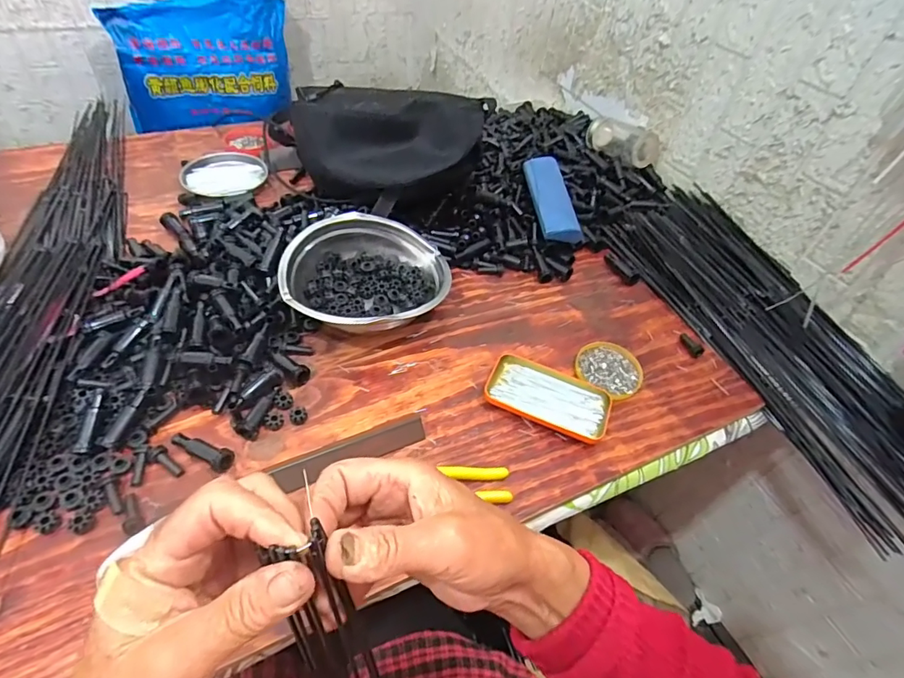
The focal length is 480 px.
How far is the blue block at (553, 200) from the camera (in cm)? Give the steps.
Opposite edges: (535, 157), (566, 242)
Physical size ~ 14.4 cm
Apparent size = sqrt((566 - 535)**2 + (242 - 157)**2) = 90 px
Distance from the camera = focal length * physical size / apparent size = 480 * 14.4 / 90 = 76.8 cm
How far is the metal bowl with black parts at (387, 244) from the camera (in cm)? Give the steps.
Opposite edges: (276, 274), (451, 274)
Physical size ~ 22.9 cm
Apparent size = 451 - 276 = 175 px
Distance from the camera = focal length * physical size / apparent size = 480 * 22.9 / 175 = 62.8 cm
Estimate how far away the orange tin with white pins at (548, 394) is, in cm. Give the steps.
Opposite edges: (490, 374), (607, 421)
Physical size ~ 15.0 cm
Apparent size = sqrt((607 - 490)**2 + (421 - 374)**2) = 126 px
Distance from the camera = focal length * physical size / apparent size = 480 * 15.0 / 126 = 57.1 cm
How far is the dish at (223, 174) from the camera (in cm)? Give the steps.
Opposite edges: (179, 174), (268, 174)
Physical size ~ 15.1 cm
Apparent size = 268 - 179 = 89 px
Distance from the camera = focal length * physical size / apparent size = 480 * 15.1 / 89 = 81.4 cm
